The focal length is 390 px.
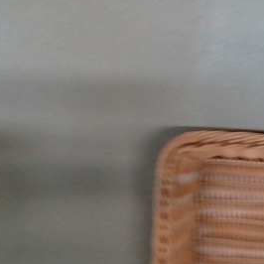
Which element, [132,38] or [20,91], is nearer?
[132,38]

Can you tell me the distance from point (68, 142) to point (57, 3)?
0.441 feet

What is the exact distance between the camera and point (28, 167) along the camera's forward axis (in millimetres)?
412

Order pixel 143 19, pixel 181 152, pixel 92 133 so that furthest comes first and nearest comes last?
pixel 92 133 → pixel 143 19 → pixel 181 152

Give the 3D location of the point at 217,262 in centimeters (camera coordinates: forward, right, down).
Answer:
(39.7, 9.0, 13.9)

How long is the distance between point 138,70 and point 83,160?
10.7 centimetres

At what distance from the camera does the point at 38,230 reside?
16.64 inches

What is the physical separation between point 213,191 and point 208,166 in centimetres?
2.7

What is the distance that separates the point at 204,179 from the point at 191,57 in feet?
0.396

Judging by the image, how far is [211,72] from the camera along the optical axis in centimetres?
36.5

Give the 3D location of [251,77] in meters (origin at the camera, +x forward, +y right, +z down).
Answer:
(0.360, 0.114, -0.052)

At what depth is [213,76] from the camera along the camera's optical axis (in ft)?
1.200

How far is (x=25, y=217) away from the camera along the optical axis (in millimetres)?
423

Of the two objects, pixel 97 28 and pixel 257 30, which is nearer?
pixel 257 30

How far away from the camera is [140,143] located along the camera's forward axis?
1.272 ft

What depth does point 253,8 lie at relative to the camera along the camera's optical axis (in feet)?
1.146

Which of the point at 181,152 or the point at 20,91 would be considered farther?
the point at 20,91

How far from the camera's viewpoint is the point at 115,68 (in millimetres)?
379

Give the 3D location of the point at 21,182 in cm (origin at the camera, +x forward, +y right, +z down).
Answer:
(41.6, -11.6, 5.3)

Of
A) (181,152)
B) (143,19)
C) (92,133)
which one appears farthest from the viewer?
(92,133)

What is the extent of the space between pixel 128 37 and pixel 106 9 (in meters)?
0.033

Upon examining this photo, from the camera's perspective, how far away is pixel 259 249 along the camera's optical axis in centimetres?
38.8

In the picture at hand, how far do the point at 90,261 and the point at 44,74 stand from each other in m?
0.204
